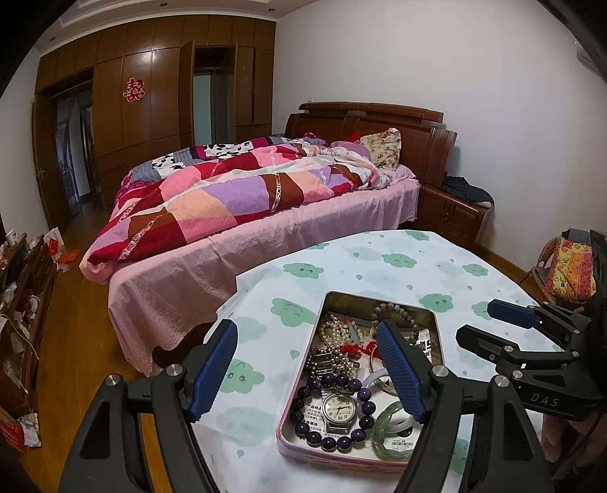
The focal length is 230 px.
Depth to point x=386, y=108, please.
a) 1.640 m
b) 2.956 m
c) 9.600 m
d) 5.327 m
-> a)
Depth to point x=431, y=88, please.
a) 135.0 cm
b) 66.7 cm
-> a)
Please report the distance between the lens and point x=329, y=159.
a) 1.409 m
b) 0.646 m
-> a)
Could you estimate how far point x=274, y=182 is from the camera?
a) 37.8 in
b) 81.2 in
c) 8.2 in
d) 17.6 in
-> a)
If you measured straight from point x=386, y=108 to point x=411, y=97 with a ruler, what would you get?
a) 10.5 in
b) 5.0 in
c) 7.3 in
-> a)
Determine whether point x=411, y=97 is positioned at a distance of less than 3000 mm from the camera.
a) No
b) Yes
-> b)
